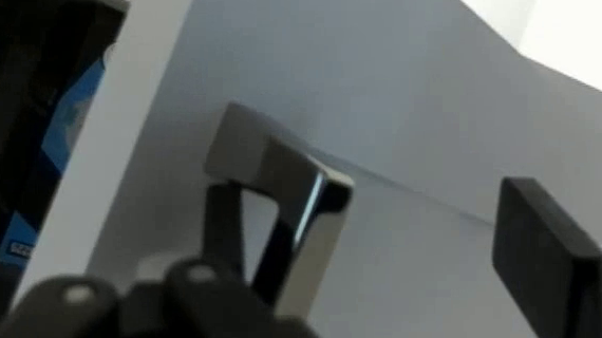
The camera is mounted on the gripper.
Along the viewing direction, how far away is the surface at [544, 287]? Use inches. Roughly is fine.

6

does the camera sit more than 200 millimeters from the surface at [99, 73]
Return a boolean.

true

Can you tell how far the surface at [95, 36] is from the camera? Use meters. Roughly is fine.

0.44

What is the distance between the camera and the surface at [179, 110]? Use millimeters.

173

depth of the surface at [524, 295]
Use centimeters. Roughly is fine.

16

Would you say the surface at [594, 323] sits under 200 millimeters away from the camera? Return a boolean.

true

